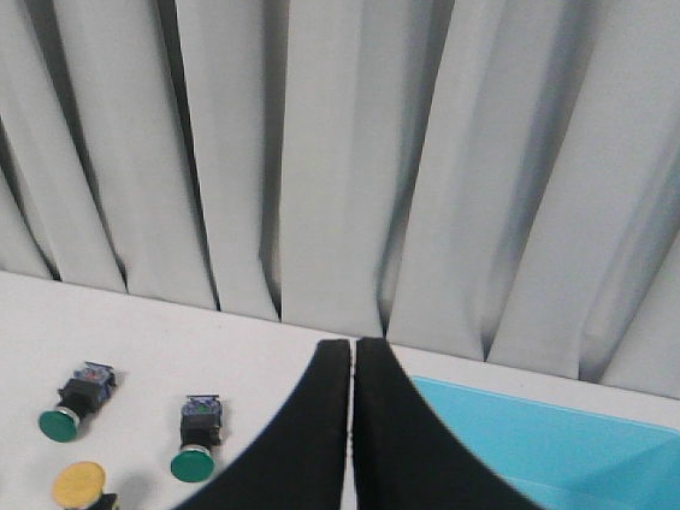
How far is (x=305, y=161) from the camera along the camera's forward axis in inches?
21.27

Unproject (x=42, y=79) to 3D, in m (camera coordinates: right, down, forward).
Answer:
(-0.275, -0.162, 0.556)

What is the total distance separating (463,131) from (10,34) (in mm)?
402

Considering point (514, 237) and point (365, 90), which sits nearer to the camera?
point (365, 90)

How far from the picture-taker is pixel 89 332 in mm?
704

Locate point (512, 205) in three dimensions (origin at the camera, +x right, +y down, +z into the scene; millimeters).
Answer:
(159, -46, 540)

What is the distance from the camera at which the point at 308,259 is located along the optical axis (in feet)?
2.05

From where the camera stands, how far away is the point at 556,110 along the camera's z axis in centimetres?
48.2

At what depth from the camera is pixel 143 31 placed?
19.95 inches

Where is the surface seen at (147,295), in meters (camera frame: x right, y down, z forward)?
(-0.241, 0.050, 0.751)

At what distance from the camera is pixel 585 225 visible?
0.51 metres

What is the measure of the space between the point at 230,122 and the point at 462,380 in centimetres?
37.1

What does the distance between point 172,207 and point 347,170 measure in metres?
0.21

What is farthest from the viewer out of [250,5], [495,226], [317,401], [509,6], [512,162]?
[495,226]

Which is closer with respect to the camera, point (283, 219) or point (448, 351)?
point (283, 219)

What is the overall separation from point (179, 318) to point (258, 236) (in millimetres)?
176

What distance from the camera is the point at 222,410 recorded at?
0.62 metres

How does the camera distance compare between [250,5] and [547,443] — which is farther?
[547,443]

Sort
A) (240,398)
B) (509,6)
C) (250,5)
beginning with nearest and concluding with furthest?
1. (509,6)
2. (250,5)
3. (240,398)

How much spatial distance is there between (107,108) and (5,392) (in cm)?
31.4

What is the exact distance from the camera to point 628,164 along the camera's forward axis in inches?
18.21

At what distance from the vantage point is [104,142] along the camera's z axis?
0.60m

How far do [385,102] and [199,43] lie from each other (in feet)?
0.53
